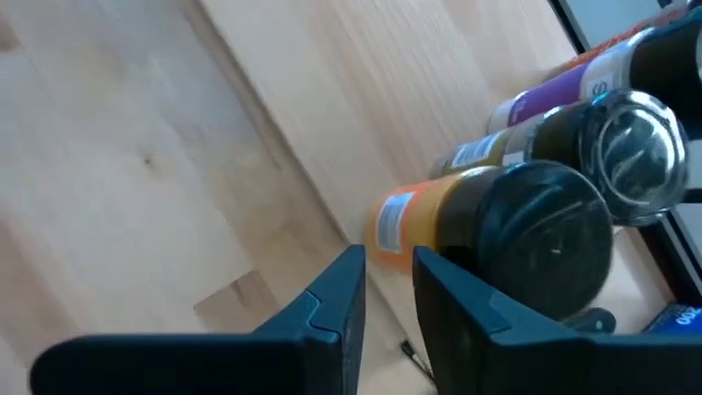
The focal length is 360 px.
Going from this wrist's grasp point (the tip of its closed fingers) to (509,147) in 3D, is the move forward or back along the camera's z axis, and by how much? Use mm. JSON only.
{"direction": "forward", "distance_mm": 28}

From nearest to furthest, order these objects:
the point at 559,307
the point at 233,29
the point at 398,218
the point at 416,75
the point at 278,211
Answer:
the point at 559,307, the point at 398,218, the point at 233,29, the point at 416,75, the point at 278,211

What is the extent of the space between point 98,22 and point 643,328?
451mm

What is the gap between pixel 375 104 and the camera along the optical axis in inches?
7.90

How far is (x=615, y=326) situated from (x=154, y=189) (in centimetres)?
34.5

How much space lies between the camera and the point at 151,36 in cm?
21.8

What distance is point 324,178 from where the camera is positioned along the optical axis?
0.19m

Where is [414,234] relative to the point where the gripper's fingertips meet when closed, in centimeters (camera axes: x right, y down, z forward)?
(0.9, -0.6, 1.6)

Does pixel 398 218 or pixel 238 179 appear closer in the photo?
pixel 398 218

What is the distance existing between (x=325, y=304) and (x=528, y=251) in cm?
5.6

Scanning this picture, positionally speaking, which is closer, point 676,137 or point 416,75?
point 676,137

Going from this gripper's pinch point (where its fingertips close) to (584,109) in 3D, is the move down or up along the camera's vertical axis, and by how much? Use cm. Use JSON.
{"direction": "up", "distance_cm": 4.6}

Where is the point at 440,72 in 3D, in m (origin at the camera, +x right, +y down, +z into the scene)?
(0.049, -0.075, 0.211)

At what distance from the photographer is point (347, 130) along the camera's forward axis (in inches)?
7.73

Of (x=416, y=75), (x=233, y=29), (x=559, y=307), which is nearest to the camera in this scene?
(x=559, y=307)

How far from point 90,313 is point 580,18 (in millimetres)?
399

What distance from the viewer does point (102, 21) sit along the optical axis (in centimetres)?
21.2

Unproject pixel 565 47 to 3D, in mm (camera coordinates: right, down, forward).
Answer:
(137, -100, 232)

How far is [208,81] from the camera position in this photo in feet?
0.74

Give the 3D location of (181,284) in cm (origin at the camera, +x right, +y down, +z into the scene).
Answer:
(-10.7, 5.2, 21.4)

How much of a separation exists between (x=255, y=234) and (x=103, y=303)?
93 mm

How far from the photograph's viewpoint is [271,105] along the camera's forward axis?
188 mm

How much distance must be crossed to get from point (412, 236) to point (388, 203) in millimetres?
44

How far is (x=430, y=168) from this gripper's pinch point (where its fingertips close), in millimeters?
108

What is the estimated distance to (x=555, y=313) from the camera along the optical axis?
0.304 ft

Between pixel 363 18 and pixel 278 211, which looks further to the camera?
pixel 278 211

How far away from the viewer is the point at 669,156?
109mm
